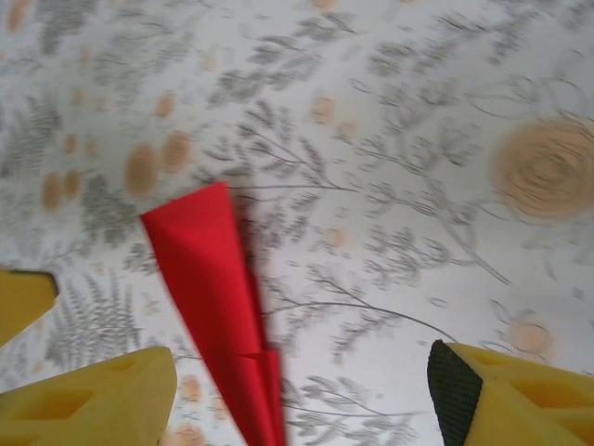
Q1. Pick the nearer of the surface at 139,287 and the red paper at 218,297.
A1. the red paper at 218,297

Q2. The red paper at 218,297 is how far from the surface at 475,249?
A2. 0.140 meters

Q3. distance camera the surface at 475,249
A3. 0.150 meters

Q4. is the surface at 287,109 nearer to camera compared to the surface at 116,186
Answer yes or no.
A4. yes

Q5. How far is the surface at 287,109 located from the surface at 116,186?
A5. 0.172 meters

